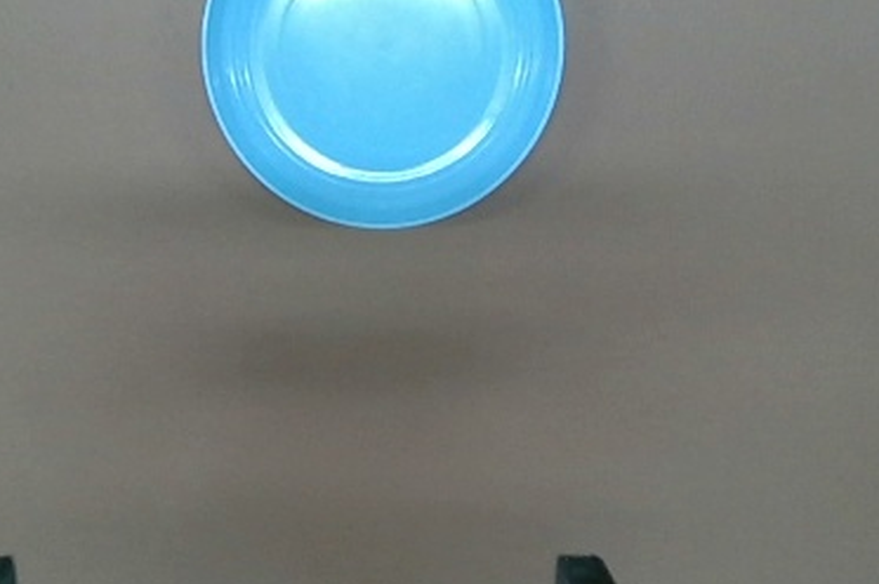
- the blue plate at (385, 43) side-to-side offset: Right by 0.031 m.
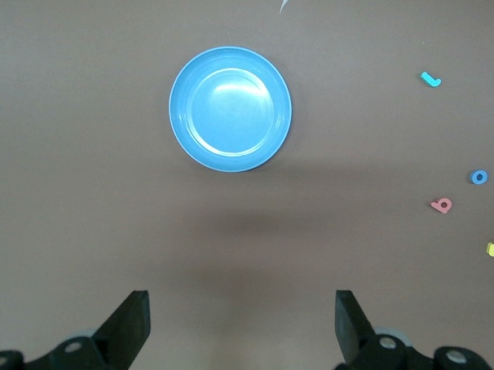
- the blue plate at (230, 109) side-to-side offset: Left by 0.045 m.
